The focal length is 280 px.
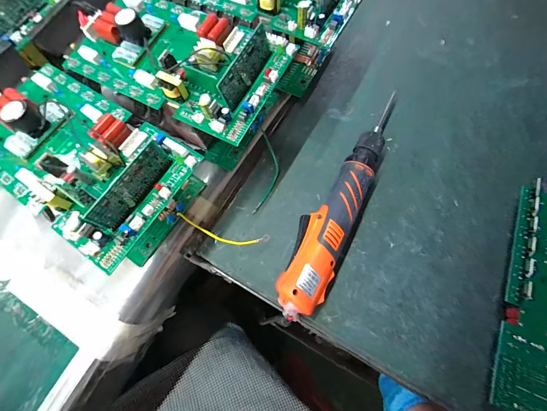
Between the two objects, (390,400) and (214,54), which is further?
(390,400)

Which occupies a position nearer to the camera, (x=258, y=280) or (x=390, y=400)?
(x=258, y=280)

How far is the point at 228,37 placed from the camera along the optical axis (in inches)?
11.29

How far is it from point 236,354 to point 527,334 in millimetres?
418

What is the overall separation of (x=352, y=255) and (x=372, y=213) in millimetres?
58

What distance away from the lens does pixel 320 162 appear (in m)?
0.366

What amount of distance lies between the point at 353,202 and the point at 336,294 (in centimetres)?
10.4

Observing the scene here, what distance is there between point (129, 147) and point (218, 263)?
0.507ft

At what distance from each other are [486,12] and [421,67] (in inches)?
6.17

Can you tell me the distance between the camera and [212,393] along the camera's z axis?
467 mm

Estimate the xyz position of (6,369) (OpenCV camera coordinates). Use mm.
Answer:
(-285, 175, 301)

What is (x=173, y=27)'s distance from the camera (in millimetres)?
309

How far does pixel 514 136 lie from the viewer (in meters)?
0.378

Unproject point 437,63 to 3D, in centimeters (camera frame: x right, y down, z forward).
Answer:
(22.5, -19.5, 38.8)

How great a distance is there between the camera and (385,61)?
416 mm

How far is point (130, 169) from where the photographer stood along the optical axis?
0.730 feet

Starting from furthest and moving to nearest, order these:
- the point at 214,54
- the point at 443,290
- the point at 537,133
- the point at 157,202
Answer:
1. the point at 537,133
2. the point at 443,290
3. the point at 214,54
4. the point at 157,202

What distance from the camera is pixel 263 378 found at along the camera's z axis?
19.05 inches

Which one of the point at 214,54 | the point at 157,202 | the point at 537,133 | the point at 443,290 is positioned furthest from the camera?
the point at 537,133

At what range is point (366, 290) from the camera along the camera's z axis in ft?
1.037

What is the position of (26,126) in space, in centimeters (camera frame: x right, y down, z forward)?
(-23.2, -7.4, 26.4)

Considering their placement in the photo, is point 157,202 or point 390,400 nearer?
point 157,202

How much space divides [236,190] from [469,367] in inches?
12.50
